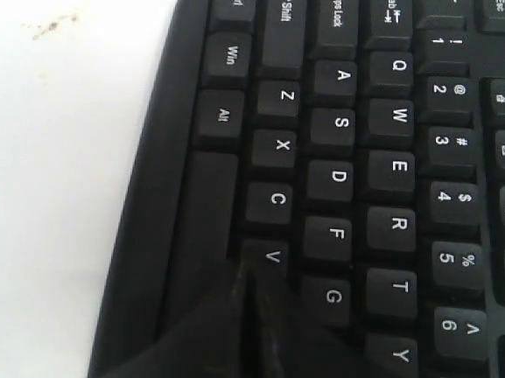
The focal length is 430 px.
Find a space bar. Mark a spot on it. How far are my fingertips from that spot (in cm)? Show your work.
Where the fingertips would meet: pixel (248, 313), depth ≈ 12.0 cm
Space bar: pixel (207, 192), depth ≈ 14.1 cm
Forward = object depth - fingertip depth = 14.1 - 12.0 = 2.1 cm
Right of the fingertips ≈ -1.3 cm
Down from the fingertips ≈ -3.4 cm
Distance = √(forward² + right² + down²) = √(2.1² + (-1.3)² + (-3.4)²) = 4.2 cm
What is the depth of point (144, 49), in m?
0.178
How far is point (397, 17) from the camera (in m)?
0.157
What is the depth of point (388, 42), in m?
0.155
